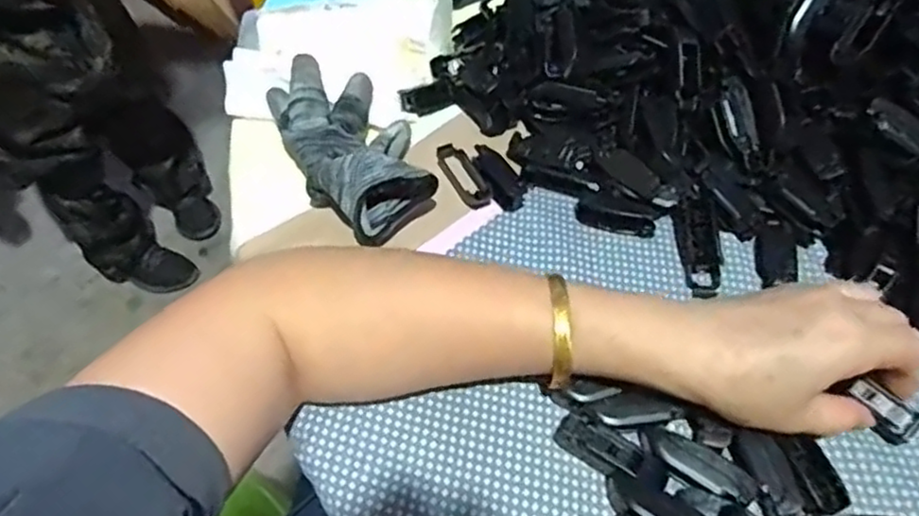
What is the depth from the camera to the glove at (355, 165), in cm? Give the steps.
Opposite edges: (297, 55), (392, 236)
Real span across the view ~ 12.9 cm
Span in the image = sqrt((392 - 297)**2 + (236 - 55)**2) = 204 px
Focal length ~ 670 px
Depth = focal length * real span / span in the image = 670 * 12.9 / 204 = 42.4 cm
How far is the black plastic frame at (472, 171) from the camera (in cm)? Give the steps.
Opposite edges: (440, 145), (486, 205)
Real span across the view ~ 4.9 cm
Span in the image = sqrt((486 - 440)**2 + (205 - 145)**2) = 76 px
Depth = focal length * real span / span in the image = 670 * 4.9 / 76 = 43.2 cm
